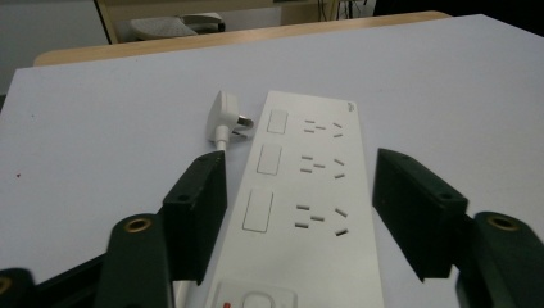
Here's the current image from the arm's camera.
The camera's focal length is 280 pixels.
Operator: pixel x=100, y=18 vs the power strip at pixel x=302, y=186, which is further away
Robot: Pixel x=100, y=18
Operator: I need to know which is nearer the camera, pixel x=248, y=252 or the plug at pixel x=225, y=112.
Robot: Pixel x=248, y=252
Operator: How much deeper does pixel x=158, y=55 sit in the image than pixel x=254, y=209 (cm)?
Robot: 18.6 cm
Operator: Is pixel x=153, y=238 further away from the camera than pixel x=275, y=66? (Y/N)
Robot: N
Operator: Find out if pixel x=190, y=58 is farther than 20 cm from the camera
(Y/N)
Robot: Y
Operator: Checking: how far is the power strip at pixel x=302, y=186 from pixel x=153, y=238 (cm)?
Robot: 12.9 cm
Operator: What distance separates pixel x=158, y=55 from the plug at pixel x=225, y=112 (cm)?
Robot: 19.2 cm
